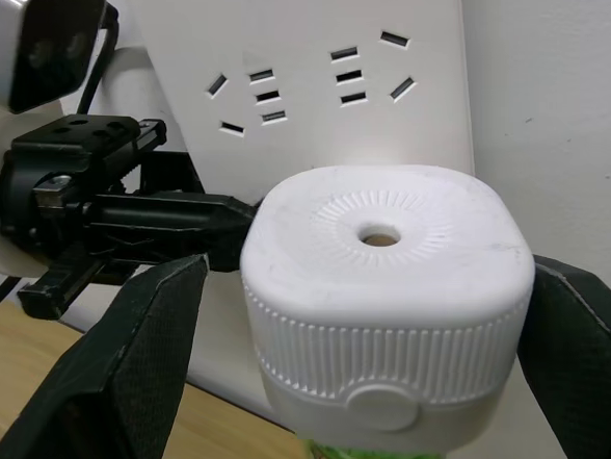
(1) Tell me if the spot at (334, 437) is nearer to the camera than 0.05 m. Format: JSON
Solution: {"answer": false}
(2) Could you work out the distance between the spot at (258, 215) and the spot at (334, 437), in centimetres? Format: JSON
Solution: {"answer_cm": 5}
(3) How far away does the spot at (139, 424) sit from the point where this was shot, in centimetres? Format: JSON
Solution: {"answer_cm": 6}
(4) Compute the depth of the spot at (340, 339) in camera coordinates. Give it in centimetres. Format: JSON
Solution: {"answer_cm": 7}
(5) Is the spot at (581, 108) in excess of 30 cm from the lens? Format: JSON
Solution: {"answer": false}
